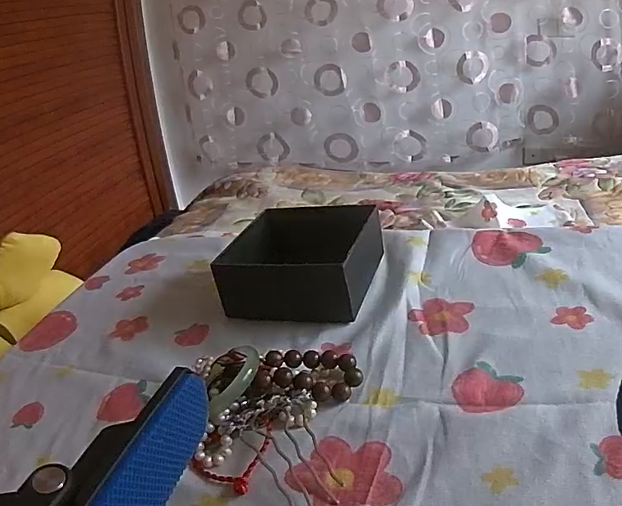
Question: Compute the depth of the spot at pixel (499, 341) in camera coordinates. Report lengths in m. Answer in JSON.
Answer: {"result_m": 0.366}

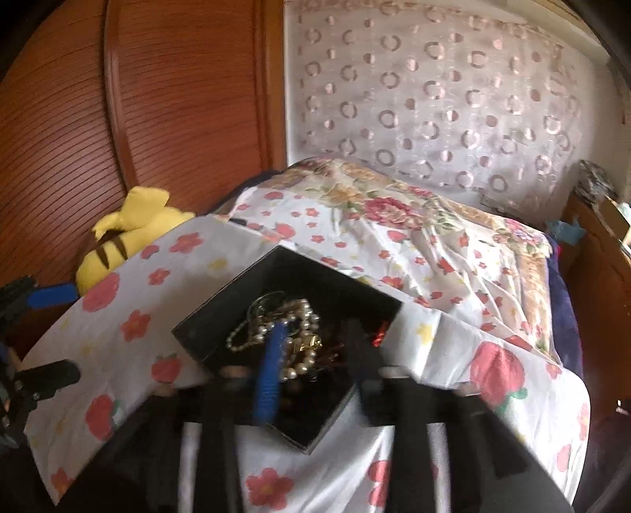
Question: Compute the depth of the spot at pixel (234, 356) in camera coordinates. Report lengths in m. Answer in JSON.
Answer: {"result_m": 0.200}

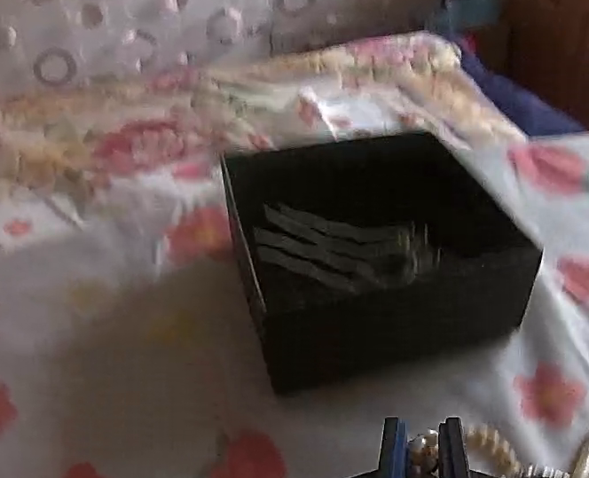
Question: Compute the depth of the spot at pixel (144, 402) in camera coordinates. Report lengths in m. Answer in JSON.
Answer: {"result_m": 0.247}

